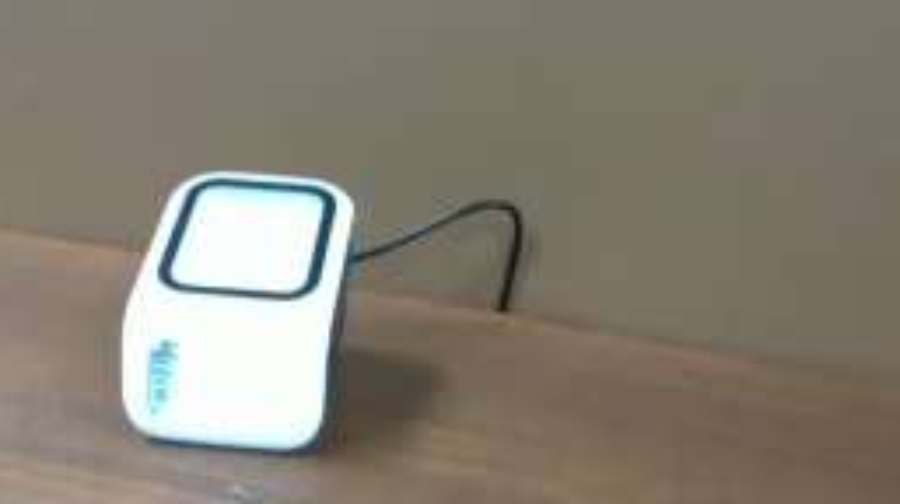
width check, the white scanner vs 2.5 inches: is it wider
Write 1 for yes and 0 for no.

1

